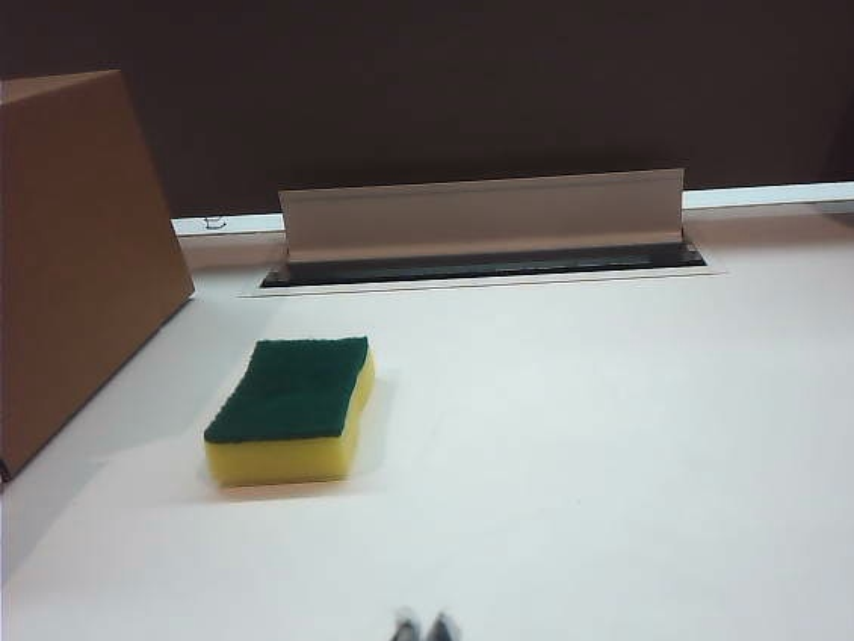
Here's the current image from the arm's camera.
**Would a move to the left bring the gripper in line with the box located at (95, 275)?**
yes

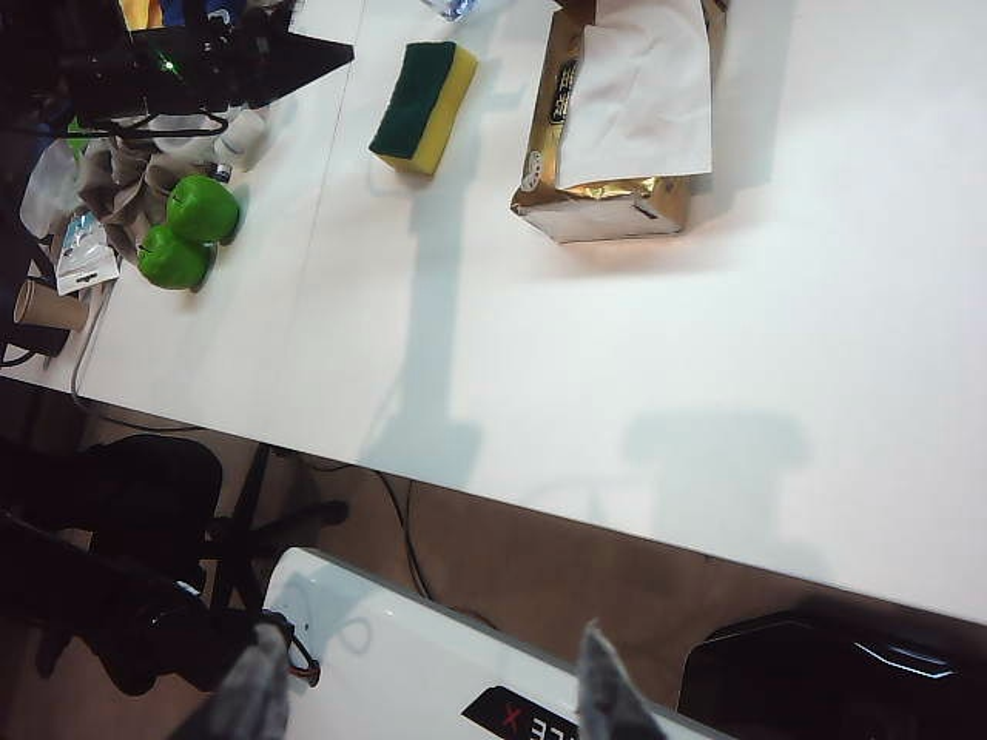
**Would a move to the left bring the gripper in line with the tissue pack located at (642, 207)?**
no

